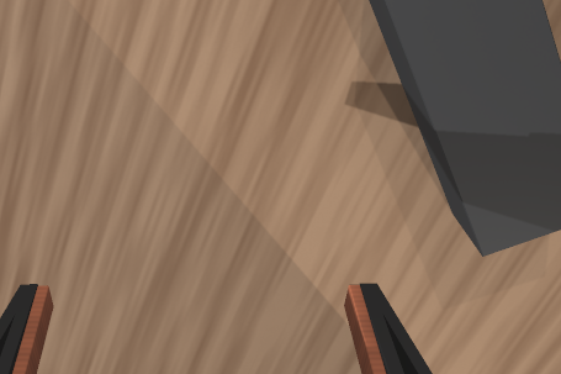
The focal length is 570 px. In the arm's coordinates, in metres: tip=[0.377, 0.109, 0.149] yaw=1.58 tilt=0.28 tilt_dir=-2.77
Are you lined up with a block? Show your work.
Block: pixel (488, 90)
Going straight down, the gripper lands at: (226, 135)
Offset right in the picture ~ 0.074 m
Offset up in the picture ~ 0.025 m
Picture right, in the arm's axes = (cos(yaw), sin(yaw)) = (cos(1.58), sin(1.58)) = (-0.009, 1.000)
Picture up, in the arm's axes = (-sin(yaw), cos(yaw)) = (-1.000, -0.009)
Move = offset right * picture right + offset up * picture up = 0.074 * (-0.009, 1.000) + 0.025 * (-1.000, -0.009) = (-0.026, 0.074) m
Goal = tip + move = (0.377, 0.109) + (-0.026, 0.074) = (0.351, 0.183) m
Length of the move = sqrt((-0.026)**2 + 0.074**2) = 0.078 m
Lined up (within 0.02 m)? 0.078 >= 0.02, so no
